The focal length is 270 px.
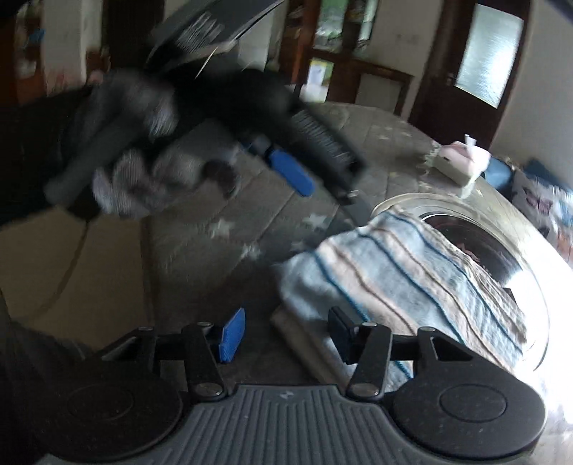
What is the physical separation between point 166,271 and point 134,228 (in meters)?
0.068

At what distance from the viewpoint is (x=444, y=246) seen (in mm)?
243

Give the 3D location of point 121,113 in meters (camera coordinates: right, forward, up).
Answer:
(-0.085, 0.105, 0.069)

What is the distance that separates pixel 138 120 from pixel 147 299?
13.2 centimetres

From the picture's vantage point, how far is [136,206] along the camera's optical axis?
0.134 metres

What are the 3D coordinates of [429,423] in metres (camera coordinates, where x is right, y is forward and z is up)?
(0.030, 0.041, -0.037)

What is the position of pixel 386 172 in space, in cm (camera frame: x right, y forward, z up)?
(16.1, 39.4, 12.1)

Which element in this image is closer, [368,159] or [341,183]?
[341,183]

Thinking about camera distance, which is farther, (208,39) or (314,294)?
(314,294)

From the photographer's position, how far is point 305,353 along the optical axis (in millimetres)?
167

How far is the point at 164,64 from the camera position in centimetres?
10.1

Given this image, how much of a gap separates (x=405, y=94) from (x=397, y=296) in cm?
259.6

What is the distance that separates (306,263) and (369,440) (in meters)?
0.165

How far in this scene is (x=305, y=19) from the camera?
3039mm

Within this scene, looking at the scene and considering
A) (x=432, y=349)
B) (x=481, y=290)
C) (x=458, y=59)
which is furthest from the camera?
(x=458, y=59)

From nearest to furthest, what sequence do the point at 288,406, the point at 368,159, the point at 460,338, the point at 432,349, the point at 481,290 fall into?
the point at 288,406 < the point at 432,349 < the point at 460,338 < the point at 481,290 < the point at 368,159

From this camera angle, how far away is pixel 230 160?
0.156 meters

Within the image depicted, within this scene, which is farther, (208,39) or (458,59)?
(458,59)

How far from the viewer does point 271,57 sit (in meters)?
3.734

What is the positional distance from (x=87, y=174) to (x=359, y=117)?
2.077 feet

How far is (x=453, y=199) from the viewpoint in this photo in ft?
1.263

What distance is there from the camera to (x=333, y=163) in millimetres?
129

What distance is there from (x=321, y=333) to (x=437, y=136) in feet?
8.262
